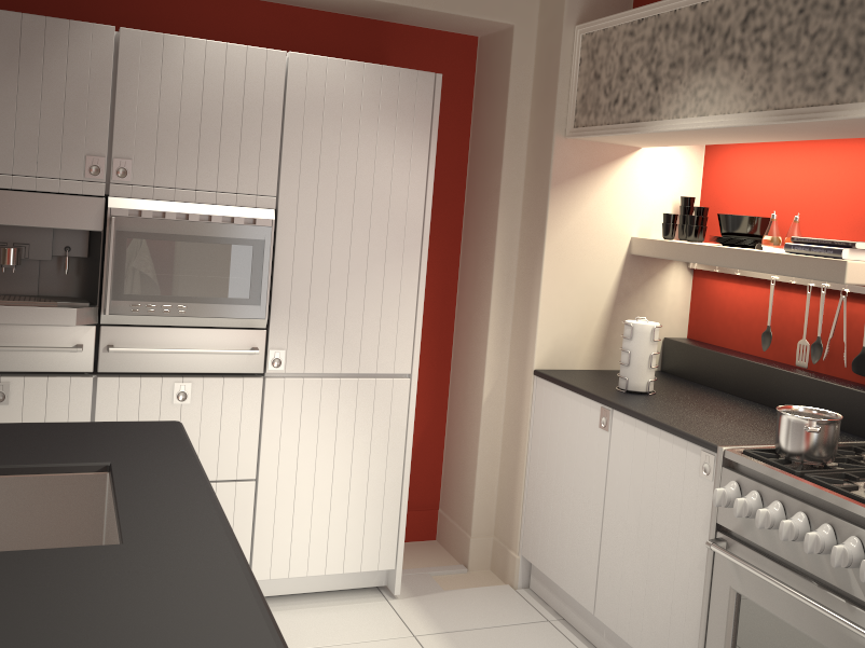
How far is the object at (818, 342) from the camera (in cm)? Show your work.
Endpoints: (821, 286), (816, 363)
True size ≈ 30.7 cm
Size in the image = √((821 - 816)² + (363 - 286)²) = 77 px
Focal length ≈ 960 px
Depth = focal length × true size / size in the image = 960 × 30.7 / 77 = 382.8 cm
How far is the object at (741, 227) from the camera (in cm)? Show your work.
Endpoints: (719, 223), (769, 228)
True size ≈ 21.5 cm
Size in the image = √((769 - 719)² + (228 - 223)²) = 50 px
Depth = focal length × true size / size in the image = 960 × 21.5 / 50 = 412.8 cm
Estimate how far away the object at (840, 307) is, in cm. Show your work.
Endpoints: (846, 288), (845, 367)
True size ≈ 30.5 cm
Size in the image = √((846 - 845)² + (367 - 288)²) = 79 px
Depth = focal length × true size / size in the image = 960 × 30.5 / 79 = 370.6 cm
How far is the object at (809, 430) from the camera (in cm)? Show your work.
Endpoints: (777, 433), (839, 433)
True size ≈ 19.8 cm
Size in the image = 839 - 777 = 62 px
Depth = focal length × true size / size in the image = 960 × 19.8 / 62 = 306.6 cm
